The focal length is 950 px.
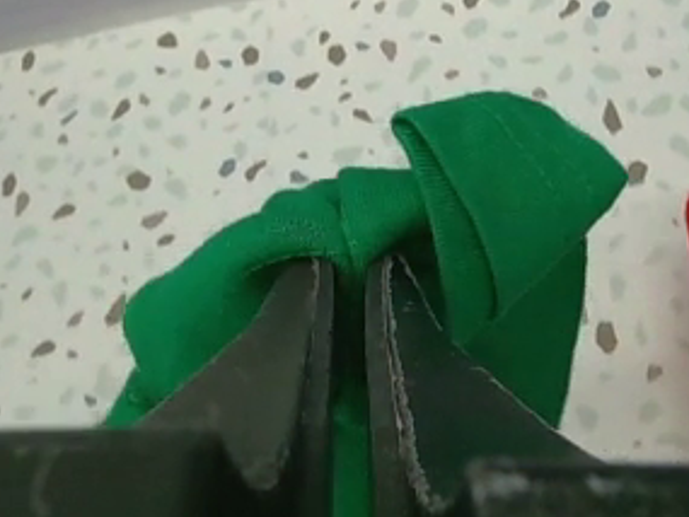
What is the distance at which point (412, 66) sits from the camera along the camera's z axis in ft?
2.265

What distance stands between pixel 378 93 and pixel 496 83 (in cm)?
8.6

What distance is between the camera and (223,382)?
3.63 inches

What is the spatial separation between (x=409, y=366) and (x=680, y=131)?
1.876 ft

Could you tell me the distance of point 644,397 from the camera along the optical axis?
0.561 metres

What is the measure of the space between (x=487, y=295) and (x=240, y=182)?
56.3 centimetres

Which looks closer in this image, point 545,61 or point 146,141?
point 545,61

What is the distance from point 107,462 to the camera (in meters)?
0.034

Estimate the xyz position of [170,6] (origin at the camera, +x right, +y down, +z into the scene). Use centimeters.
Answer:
(-14.5, -21.0, 77.6)

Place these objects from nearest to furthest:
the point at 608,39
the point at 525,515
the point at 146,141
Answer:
the point at 525,515, the point at 608,39, the point at 146,141

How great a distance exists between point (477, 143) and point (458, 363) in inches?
2.16

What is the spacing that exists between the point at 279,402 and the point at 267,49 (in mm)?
670

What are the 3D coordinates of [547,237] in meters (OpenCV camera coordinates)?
(0.030, -0.003, 0.142)

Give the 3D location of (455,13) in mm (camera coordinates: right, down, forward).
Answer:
(84, -184, 699)

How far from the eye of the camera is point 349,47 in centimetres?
71.1

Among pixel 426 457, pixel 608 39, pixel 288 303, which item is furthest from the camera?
pixel 608 39

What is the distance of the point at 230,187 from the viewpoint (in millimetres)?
690

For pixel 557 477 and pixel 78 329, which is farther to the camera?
pixel 78 329

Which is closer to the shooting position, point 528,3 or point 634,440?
point 634,440

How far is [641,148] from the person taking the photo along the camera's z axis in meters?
0.620

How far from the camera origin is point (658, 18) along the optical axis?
653 millimetres

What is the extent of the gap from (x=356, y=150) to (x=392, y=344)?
1.898 ft

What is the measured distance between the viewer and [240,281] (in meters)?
0.143
